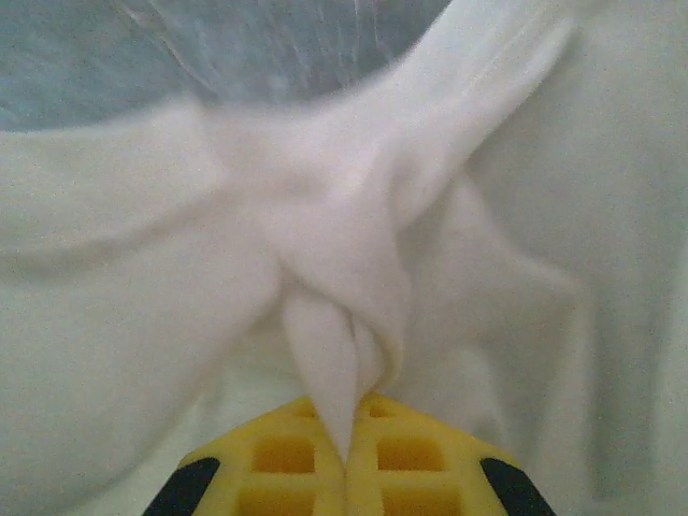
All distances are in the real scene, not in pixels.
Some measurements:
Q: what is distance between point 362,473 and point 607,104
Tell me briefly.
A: Estimated: 0.128 metres.
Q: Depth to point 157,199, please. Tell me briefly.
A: It's about 0.139 metres away.
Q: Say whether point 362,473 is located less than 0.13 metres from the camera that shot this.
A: yes
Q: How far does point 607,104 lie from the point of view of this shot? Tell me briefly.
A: I'd say 0.127 metres.
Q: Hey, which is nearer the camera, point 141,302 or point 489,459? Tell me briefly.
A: Point 489,459 is closer to the camera.
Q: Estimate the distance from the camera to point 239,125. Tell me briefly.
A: Depth: 0.142 metres.
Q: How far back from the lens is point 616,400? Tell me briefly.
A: About 0.123 metres.
